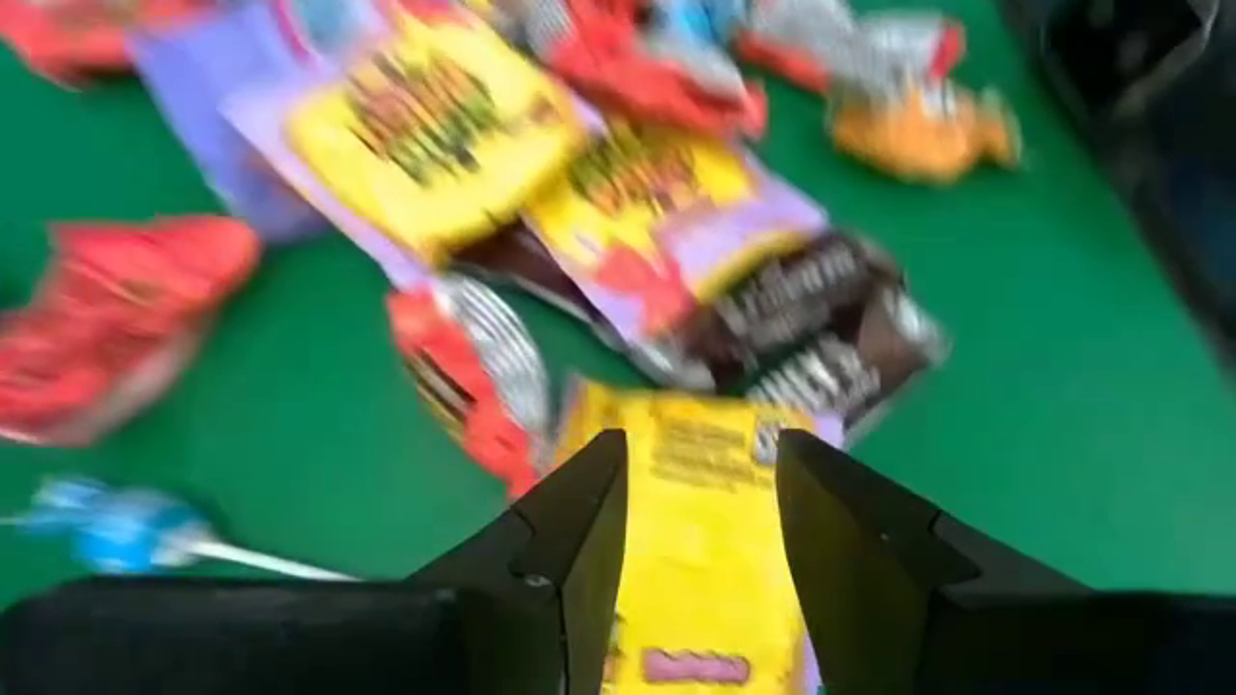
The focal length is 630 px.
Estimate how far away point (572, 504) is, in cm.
7.5
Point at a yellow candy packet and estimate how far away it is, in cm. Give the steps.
Location: (439, 134)
Opposite edges: (353, 212), (514, 51)
Span in pixels = √((514 − 353)² + (212 − 51)²) = 228 px
Actual span ≈ 6.8 cm
Depth = focal length × actual span / span in pixels = 630 × 6.8 / 228 = 18.8 cm
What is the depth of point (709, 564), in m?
0.146
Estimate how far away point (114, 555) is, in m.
0.148
